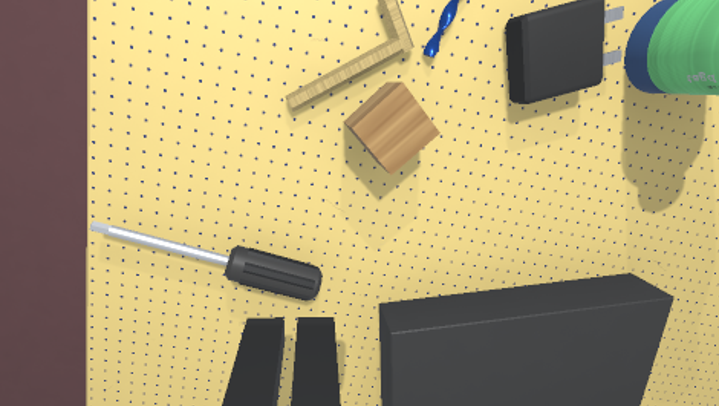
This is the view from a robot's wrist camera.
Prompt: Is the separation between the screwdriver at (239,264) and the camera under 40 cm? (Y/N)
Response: Y.

